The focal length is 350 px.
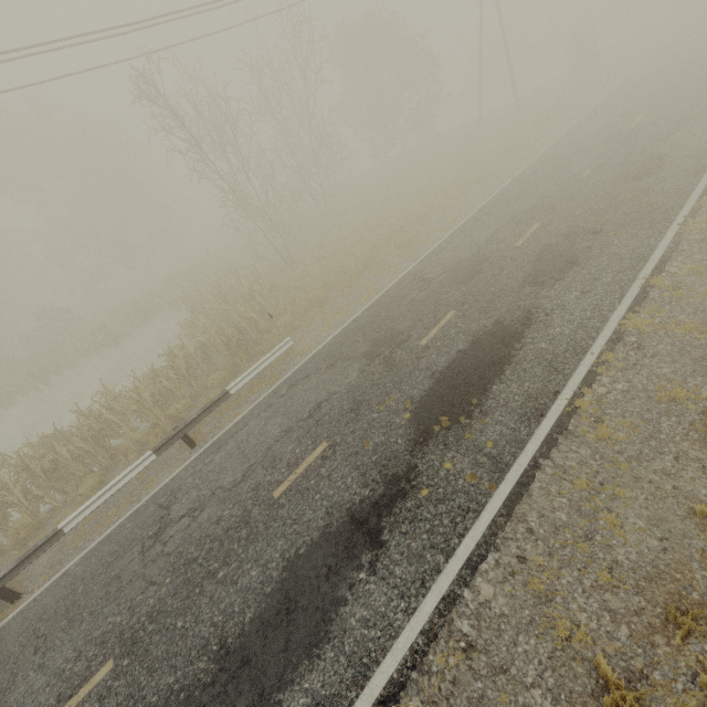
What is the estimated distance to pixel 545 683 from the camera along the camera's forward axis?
13.0 ft

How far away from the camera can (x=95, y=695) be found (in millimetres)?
5637

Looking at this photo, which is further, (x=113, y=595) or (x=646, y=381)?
(x=113, y=595)

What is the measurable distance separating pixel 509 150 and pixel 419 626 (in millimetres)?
24295

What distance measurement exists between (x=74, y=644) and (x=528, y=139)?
2770 centimetres

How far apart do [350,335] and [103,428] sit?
9.69m

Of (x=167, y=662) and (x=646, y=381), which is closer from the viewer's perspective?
(x=167, y=662)

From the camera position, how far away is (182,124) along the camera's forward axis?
1409cm

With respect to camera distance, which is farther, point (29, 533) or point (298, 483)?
point (29, 533)

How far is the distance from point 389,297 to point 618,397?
7.48m

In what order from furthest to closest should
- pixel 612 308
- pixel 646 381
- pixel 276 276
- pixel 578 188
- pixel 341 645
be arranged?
1. pixel 276 276
2. pixel 578 188
3. pixel 612 308
4. pixel 646 381
5. pixel 341 645

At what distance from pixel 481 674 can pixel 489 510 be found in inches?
77.5

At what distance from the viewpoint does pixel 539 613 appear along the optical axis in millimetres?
4441

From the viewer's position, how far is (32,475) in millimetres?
11070

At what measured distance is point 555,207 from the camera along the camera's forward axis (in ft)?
40.3

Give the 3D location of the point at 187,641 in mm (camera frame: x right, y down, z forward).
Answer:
(-2690, 4655, 5719)

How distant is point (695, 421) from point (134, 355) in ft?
79.4

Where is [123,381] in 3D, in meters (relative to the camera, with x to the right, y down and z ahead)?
(-11.94, 1.46, 18.33)

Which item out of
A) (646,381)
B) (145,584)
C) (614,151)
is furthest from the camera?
(614,151)

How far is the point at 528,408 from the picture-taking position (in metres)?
6.60

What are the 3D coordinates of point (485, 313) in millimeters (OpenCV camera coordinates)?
(3448, -1053, 9234)
